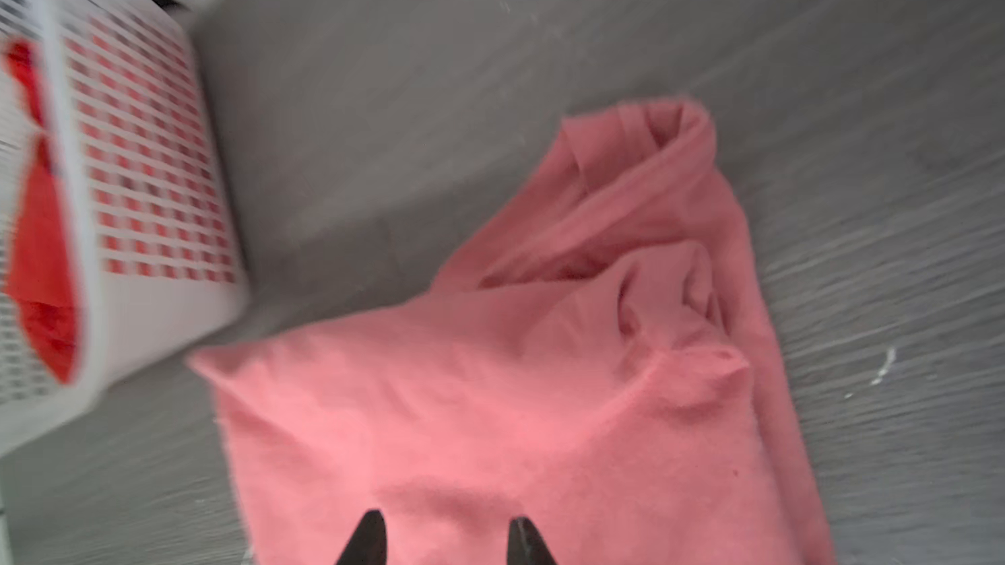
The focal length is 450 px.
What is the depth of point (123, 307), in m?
0.20
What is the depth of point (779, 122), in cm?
15.3
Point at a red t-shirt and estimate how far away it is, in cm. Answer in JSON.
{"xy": [37, 236], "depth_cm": 31.9}
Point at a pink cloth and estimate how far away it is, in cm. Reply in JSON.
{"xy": [527, 431], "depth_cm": 16.0}
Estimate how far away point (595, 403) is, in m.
0.15
